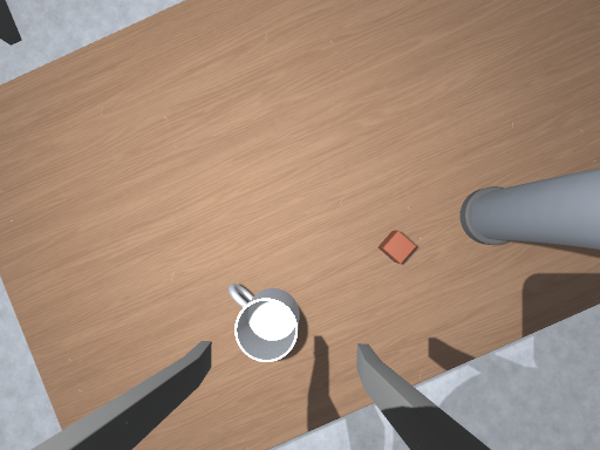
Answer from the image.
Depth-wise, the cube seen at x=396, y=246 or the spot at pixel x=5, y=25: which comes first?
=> The cube seen at x=396, y=246 sits closer.
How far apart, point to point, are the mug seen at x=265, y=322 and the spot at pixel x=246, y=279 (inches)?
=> 2.9 inches or so.
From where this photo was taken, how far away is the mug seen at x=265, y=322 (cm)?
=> Depth: 48.9 centimeters.
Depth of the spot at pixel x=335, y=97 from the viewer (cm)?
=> Somewhere near 50.3 centimeters.
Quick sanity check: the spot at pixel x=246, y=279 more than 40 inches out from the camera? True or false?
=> False
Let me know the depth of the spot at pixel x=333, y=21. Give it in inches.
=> The camera is 20.0 inches from the spot at pixel x=333, y=21.
